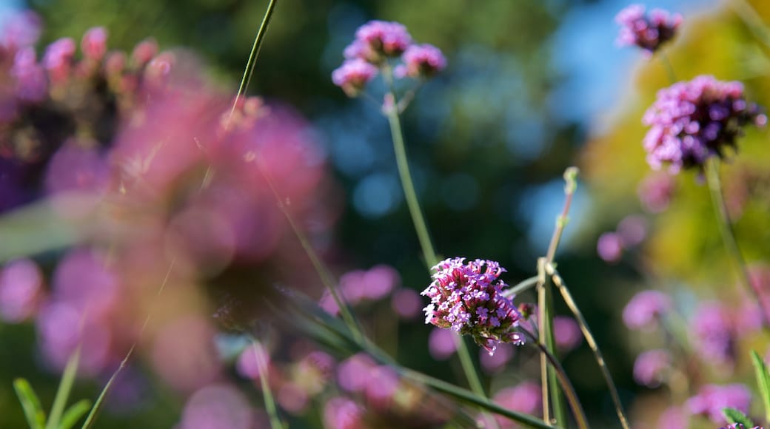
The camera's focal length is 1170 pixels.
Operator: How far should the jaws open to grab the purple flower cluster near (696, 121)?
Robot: 3.7 centimetres.
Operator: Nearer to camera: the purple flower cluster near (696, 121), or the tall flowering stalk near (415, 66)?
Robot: The purple flower cluster.
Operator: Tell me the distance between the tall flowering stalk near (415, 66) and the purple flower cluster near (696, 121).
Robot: 12.6 centimetres.
